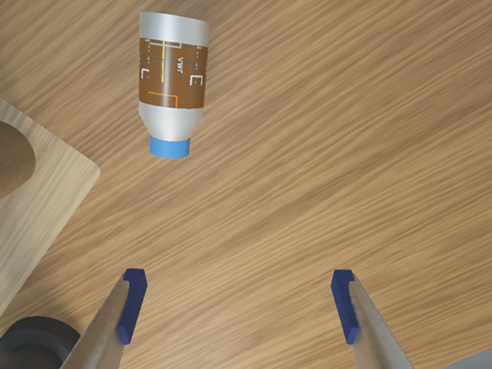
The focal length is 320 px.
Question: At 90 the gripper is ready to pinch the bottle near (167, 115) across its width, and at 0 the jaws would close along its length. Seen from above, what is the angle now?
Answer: 83°

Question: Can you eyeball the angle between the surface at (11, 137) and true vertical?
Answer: 4°

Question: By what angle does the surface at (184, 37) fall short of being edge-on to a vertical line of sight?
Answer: 64°

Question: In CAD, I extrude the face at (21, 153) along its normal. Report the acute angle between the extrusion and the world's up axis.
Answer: 86°

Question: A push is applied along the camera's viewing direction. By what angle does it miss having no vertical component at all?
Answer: 68°

